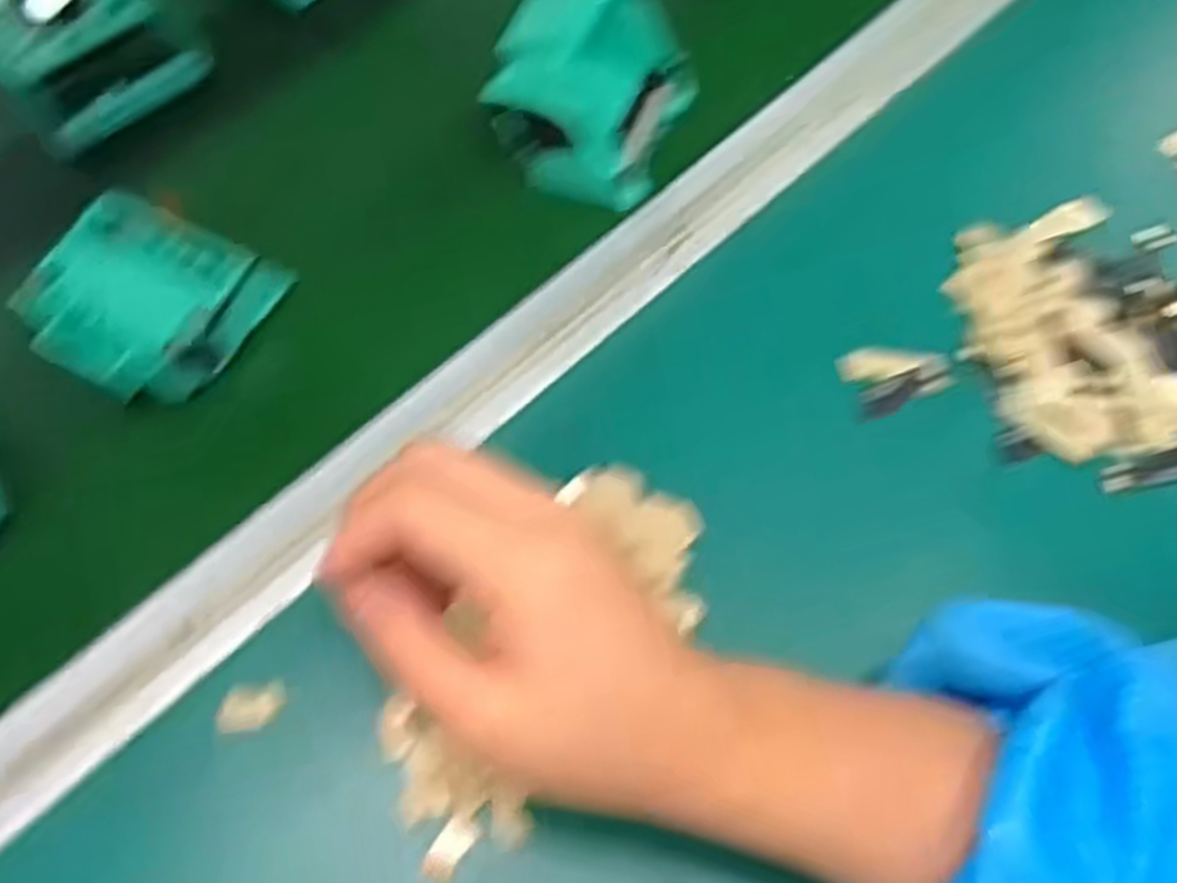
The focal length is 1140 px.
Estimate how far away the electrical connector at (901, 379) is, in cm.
45.2
